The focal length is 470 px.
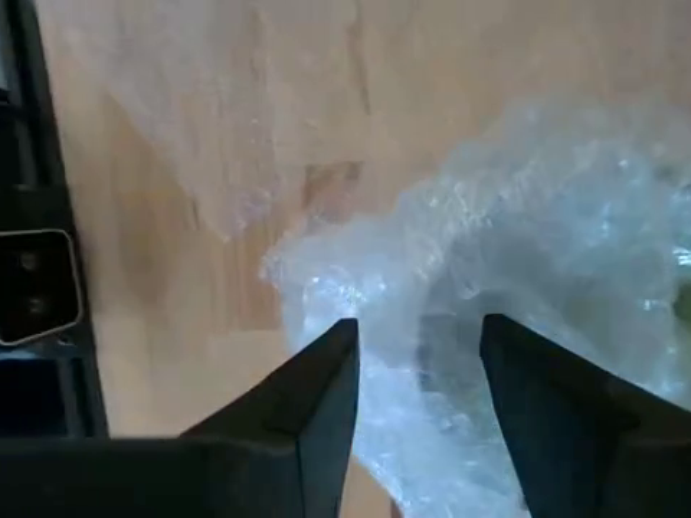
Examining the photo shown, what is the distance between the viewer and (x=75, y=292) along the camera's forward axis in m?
0.216

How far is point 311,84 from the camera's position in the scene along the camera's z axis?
20.3 centimetres

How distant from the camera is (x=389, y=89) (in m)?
0.199

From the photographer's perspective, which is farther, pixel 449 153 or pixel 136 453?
pixel 449 153

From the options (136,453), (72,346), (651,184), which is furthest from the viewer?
(72,346)

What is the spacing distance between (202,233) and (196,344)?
52mm

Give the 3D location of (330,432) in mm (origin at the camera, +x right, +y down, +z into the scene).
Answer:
(-2, 26, 69)

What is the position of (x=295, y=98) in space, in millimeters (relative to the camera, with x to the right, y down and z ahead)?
(-21, -69, 204)

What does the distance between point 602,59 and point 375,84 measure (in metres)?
0.097

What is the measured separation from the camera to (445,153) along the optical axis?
0.657 feet

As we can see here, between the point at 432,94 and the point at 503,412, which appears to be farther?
the point at 432,94

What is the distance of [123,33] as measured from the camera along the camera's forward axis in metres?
0.208

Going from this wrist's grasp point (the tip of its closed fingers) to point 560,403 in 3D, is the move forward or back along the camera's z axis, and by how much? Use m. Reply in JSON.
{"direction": "back", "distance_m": 0.039}

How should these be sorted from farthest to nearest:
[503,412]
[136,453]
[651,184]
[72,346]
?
[72,346]
[651,184]
[503,412]
[136,453]

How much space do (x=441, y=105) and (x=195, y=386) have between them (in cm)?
17.1

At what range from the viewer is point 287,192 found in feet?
0.690

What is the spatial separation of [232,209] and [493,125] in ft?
0.394

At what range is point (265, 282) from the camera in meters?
0.217

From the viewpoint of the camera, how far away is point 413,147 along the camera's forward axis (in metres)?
0.202

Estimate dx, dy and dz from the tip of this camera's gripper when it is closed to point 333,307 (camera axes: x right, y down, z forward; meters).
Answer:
(-0.025, 0.003, 0.104)

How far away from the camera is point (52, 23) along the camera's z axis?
0.210 meters

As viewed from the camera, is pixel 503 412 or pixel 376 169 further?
pixel 376 169

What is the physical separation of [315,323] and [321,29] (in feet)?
0.419

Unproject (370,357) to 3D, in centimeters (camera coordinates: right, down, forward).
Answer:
(1.1, 4.3, 20.6)

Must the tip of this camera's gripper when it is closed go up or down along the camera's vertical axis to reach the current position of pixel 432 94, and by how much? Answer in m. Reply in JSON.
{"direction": "up", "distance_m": 0.089}

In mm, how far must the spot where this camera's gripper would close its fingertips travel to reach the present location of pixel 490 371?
15

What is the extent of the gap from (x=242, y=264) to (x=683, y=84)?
0.678ft
